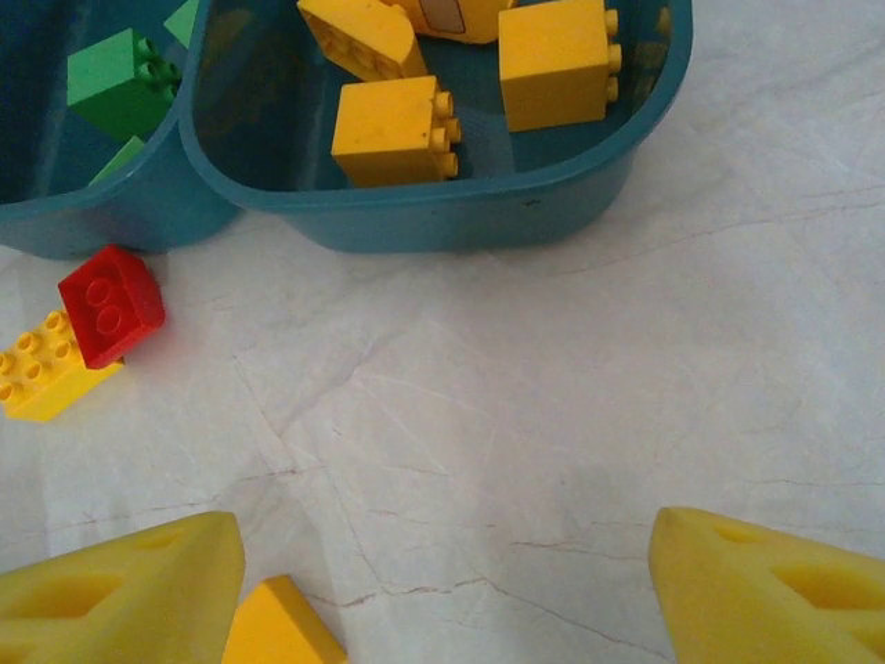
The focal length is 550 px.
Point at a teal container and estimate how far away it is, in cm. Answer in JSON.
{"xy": [259, 90], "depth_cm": 22.1}
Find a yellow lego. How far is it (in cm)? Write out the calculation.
Pixel: (560, 58)
Opposite edges: (500, 70), (621, 55)
Span in the image = √((621 - 500)² + (70 - 55)²) = 122 px
Actual span ≈ 4.3 cm
Distance = focal length × actual span / span in the image = 550 × 4.3 / 122 = 19.4 cm
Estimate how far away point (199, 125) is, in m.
0.184
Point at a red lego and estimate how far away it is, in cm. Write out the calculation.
Pixel: (112, 298)
Opposite edges: (74, 331), (150, 274)
Span in the image = √((150 - 74)² + (331 - 274)²) = 95 px
Actual span ≈ 4.0 cm
Distance = focal length × actual span / span in the image = 550 × 4.0 / 95 = 23.2 cm
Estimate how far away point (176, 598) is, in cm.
7.2
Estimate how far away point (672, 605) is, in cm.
8.6
